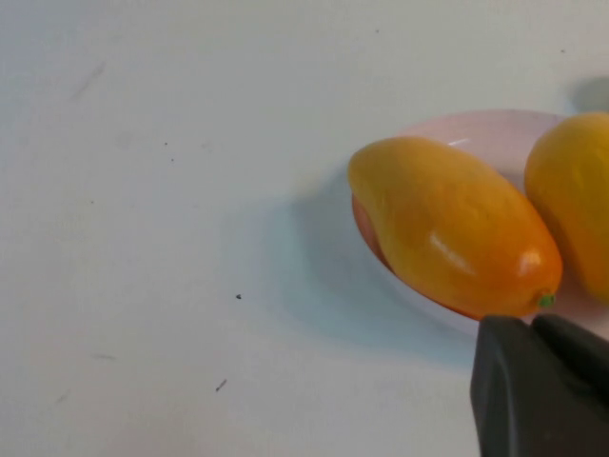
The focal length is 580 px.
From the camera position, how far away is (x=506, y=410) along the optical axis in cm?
7.6

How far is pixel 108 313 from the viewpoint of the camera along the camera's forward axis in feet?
0.91

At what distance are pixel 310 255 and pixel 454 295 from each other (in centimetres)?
9.1

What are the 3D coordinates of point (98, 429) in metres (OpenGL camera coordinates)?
(-0.082, -0.076, -0.236)

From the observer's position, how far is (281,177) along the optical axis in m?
0.35

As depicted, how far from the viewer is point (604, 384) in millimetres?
83

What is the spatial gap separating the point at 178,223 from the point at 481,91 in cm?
24.1

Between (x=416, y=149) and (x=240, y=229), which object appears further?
(x=240, y=229)

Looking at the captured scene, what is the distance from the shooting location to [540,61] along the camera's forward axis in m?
0.45

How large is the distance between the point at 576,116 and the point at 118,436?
0.855 feet

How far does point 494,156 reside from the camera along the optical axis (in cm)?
35.7

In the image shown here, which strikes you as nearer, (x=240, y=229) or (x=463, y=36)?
(x=240, y=229)

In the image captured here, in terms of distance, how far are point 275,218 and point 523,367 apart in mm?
245

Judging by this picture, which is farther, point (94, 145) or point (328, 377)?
point (94, 145)

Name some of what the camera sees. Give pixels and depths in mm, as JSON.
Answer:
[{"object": "orange mango", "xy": [452, 224], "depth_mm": 234}]

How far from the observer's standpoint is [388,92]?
42.3 centimetres

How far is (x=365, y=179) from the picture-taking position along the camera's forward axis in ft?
0.91

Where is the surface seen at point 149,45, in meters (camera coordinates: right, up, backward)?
(-0.127, 0.165, -0.487)
